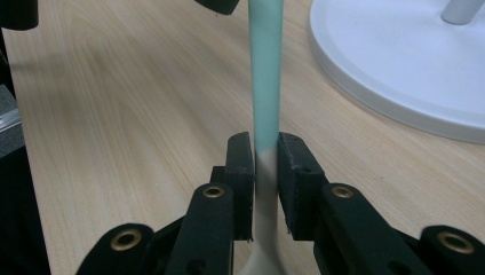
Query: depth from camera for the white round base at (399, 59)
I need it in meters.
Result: Maybe 0.165 m.
